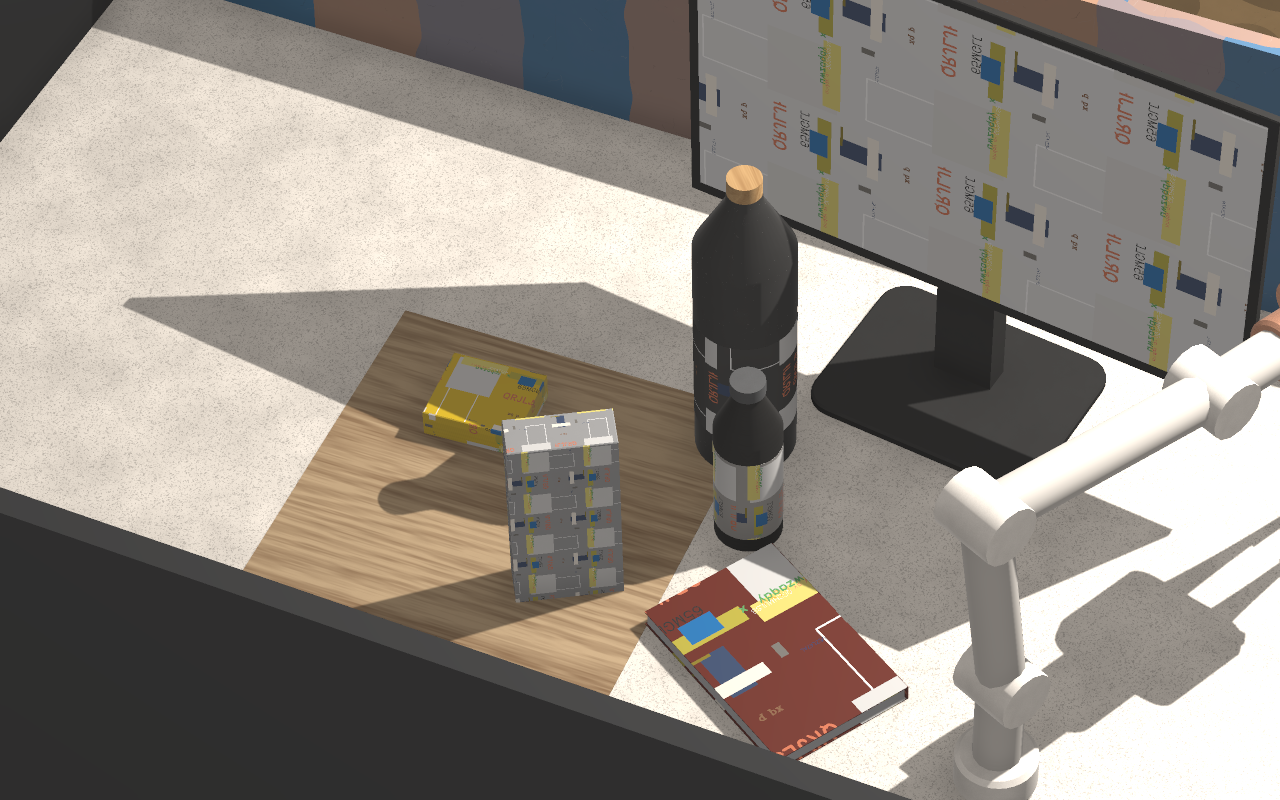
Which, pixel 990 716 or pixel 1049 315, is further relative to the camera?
pixel 1049 315

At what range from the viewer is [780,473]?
3535mm

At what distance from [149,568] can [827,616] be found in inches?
33.48

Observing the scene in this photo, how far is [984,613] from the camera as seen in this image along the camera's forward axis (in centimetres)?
321.7

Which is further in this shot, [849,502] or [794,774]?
[849,502]

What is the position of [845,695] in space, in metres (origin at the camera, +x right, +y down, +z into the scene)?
(0.167, 0.240, 3.453)

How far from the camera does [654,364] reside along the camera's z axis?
3731mm

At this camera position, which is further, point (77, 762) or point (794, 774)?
point (77, 762)

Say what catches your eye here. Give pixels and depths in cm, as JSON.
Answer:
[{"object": "monitor", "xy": [988, 206], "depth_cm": 351.6}, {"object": "book", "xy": [776, 655], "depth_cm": 348.3}]

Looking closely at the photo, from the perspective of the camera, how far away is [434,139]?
3931 millimetres

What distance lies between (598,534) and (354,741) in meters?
0.68

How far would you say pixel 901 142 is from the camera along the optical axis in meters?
3.52

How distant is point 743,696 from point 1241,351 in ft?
1.64

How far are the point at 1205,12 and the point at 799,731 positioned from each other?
2103 millimetres

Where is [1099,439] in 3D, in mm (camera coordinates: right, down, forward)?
(345, 30, 3198)

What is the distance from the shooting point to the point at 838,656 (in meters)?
3.48

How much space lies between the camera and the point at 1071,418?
12.019 feet

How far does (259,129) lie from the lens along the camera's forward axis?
3945 mm
